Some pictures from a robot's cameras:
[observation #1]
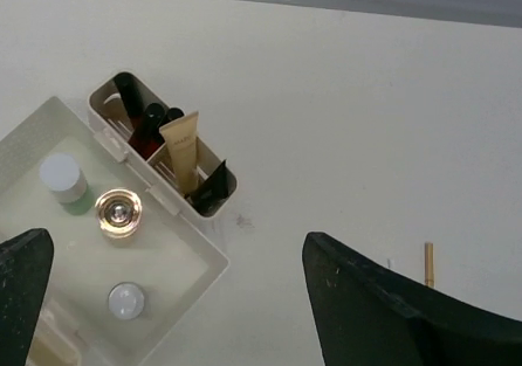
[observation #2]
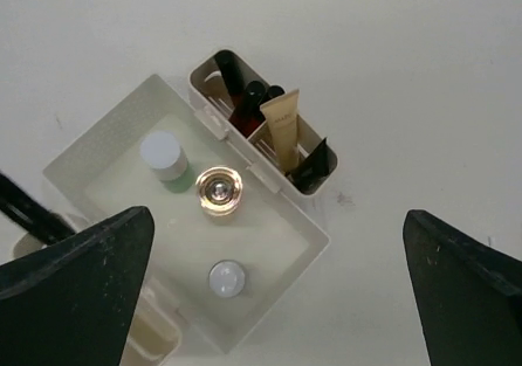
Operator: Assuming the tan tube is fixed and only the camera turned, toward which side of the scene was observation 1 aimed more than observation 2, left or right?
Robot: right
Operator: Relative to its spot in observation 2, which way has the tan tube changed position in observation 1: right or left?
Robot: left
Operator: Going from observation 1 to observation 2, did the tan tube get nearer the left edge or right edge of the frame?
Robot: right edge
